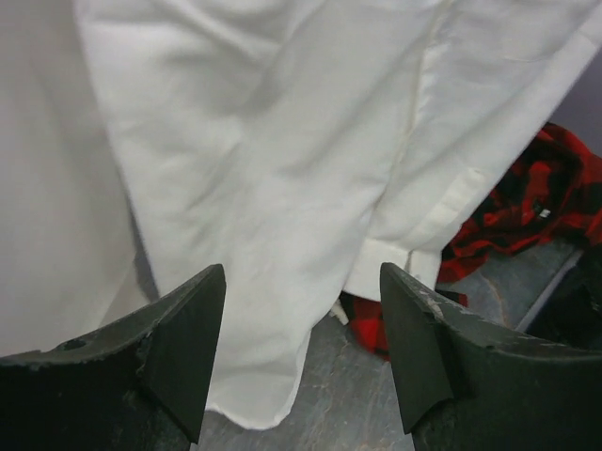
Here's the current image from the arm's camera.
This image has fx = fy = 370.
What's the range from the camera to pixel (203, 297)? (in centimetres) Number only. 11.8
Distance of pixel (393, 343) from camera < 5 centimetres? No.
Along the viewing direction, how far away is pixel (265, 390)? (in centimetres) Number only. 30.1
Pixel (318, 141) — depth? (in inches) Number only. 9.0
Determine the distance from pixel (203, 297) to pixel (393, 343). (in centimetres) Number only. 6.6
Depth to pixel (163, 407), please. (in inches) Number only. 3.3
